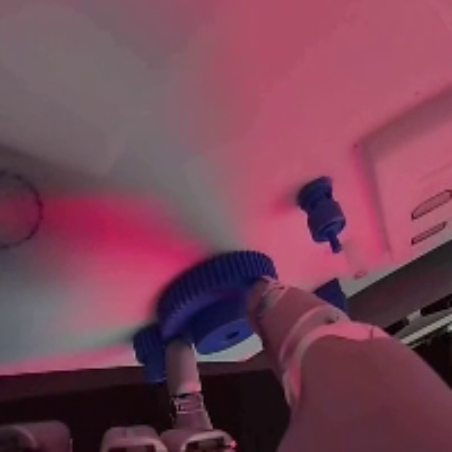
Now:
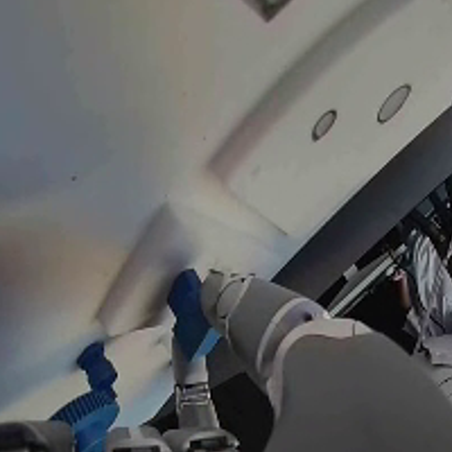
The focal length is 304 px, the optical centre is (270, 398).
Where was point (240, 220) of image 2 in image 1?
out of view
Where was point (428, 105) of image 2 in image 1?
out of view
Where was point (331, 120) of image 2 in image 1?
out of view
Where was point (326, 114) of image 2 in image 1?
out of view
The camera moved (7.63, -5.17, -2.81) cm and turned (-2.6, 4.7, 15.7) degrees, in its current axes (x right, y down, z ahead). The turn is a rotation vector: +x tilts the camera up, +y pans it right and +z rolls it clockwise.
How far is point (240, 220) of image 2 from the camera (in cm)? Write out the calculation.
Match in image 1: out of view, so can't triangulate
Depth ≈ 13.3 cm
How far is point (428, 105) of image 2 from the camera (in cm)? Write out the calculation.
Match in image 1: out of view, so can't triangulate
Depth ≈ 14.1 cm
